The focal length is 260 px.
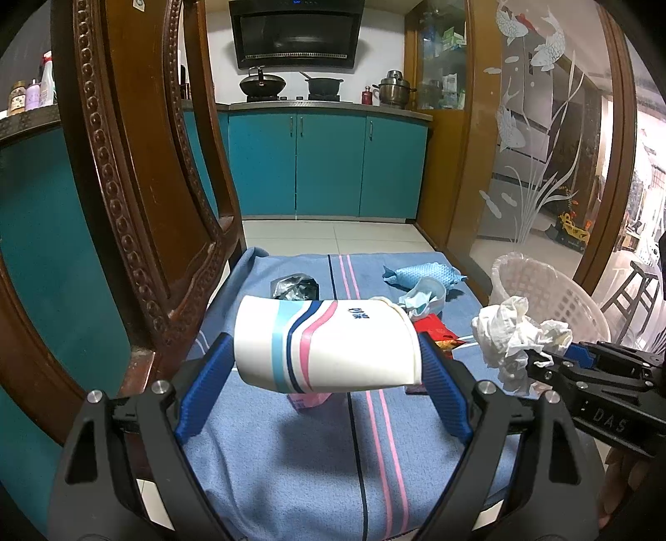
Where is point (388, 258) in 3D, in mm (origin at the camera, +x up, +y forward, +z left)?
(18, 474, -125)

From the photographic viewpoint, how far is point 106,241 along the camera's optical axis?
0.13m

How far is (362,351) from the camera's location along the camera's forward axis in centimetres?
10.8

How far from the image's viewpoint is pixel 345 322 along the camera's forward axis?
0.12m

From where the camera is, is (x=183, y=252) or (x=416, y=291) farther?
(x=416, y=291)

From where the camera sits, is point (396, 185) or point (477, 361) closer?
point (477, 361)

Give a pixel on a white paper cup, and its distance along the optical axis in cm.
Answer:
(325, 343), 11.0 cm

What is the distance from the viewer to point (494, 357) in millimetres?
129

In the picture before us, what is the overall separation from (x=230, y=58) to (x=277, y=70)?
0.42 metres

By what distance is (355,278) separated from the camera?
1.382ft

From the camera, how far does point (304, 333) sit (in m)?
0.11

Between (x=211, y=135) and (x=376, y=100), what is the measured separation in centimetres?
186.4

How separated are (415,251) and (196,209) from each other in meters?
1.36

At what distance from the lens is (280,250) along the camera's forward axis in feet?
4.48

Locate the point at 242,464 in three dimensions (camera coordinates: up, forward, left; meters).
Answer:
(-0.175, 0.170, 0.072)

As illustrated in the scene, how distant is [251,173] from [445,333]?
154.1 centimetres

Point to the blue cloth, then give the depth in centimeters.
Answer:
(291, 466), 17.3 centimeters

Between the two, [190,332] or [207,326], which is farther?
[207,326]

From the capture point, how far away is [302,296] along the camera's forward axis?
13.03 inches
